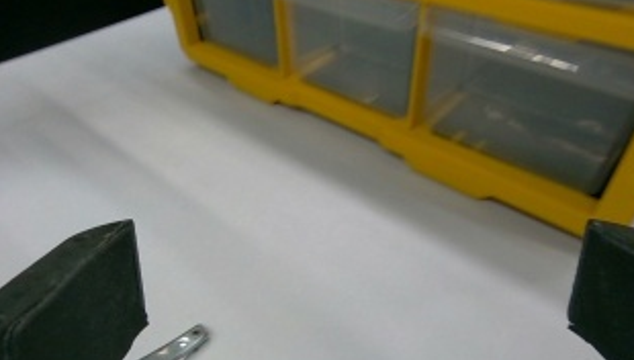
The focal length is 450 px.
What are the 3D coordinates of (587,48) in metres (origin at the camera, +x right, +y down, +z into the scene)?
(0.121, -0.059, 0.201)

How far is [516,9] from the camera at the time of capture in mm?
214

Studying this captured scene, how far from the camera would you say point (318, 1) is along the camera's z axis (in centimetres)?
29.4

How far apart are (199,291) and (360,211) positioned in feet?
0.350

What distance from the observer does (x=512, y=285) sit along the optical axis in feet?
0.741

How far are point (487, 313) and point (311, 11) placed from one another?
22.8cm

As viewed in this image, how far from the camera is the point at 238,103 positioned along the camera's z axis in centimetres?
38.9

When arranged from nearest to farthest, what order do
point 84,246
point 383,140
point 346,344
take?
point 84,246 → point 346,344 → point 383,140

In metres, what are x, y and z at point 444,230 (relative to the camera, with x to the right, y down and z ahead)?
(0.075, 0.029, 0.259)

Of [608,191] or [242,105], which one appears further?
[242,105]

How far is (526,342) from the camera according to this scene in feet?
0.658

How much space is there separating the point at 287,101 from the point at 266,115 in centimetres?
2.1

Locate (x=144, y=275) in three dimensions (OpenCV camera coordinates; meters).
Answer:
(-0.096, 0.053, 0.244)

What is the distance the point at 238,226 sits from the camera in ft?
0.888

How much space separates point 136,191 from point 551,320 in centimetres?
26.0

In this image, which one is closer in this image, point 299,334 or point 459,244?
point 299,334

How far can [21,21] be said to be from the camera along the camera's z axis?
1.048 m

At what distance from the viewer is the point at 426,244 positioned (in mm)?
251

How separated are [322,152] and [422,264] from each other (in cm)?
12.1

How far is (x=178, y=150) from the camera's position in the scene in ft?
1.103

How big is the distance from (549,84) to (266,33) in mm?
218

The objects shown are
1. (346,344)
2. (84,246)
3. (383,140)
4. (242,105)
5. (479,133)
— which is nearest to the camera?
(84,246)

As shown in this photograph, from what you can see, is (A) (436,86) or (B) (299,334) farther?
(A) (436,86)
